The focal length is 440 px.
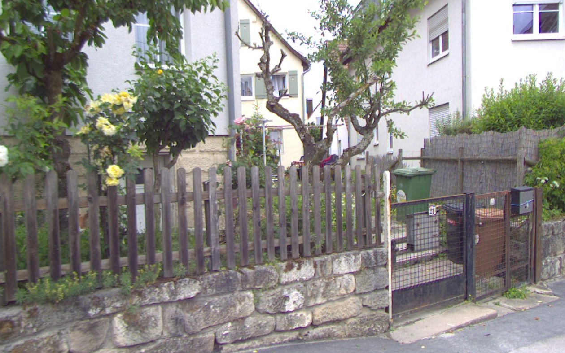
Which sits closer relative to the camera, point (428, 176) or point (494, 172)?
point (494, 172)

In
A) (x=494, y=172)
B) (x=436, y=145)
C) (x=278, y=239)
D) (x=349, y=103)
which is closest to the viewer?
(x=278, y=239)

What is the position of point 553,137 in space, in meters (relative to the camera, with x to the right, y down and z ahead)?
(4.35, -0.59, 7.51)

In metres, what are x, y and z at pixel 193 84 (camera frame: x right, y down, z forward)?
(-0.97, -0.95, 4.75)

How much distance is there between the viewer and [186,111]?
4.60m

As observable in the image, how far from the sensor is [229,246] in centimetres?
362

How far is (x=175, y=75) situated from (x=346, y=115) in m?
2.11

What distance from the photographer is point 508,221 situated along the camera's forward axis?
664 centimetres

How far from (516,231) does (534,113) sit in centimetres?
252

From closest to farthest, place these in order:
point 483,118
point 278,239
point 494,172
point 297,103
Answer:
point 278,239, point 494,172, point 483,118, point 297,103

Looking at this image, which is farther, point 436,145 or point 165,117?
point 436,145

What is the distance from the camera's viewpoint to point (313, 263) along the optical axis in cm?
401

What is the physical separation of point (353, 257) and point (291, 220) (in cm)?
78

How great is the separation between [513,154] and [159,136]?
5.38m

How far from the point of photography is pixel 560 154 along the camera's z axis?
7376mm

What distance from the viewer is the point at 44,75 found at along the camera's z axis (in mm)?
3482

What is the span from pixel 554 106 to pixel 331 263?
598 centimetres

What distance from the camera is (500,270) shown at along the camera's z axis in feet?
19.2

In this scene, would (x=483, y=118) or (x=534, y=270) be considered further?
(x=483, y=118)

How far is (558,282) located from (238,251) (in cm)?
527

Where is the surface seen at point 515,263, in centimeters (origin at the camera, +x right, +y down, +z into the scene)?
(309, 111, 611)

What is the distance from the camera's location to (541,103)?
7.99m

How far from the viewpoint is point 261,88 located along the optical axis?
219 inches
